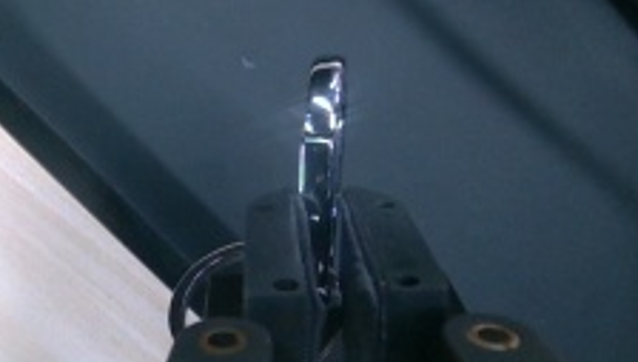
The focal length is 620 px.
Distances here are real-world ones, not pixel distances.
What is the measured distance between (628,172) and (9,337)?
0.20m

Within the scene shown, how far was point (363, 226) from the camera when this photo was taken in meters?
0.10

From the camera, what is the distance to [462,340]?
72 mm

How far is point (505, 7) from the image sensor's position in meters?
0.19

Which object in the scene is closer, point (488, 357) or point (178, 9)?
point (488, 357)

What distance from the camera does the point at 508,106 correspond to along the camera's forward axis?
0.19 meters

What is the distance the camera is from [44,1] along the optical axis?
0.18 m

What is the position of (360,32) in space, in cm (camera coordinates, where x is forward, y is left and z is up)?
(19.0, -1.2, 4.4)

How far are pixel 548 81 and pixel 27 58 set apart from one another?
158mm

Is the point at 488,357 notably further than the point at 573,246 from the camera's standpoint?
No

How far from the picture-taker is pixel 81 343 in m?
0.19

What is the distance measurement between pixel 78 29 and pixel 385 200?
4.87 inches

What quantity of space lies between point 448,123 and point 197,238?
84mm

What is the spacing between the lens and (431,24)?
0.627 ft

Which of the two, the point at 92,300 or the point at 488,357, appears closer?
the point at 488,357

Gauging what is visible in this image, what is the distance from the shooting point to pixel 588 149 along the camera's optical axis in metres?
0.20

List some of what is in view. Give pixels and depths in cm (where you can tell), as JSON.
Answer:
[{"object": "small chrome clip", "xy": [323, 132], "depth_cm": 10.9}, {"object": "ring", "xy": [195, 283]}]

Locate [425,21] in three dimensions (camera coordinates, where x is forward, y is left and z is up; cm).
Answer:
(19.1, -3.1, 4.8)
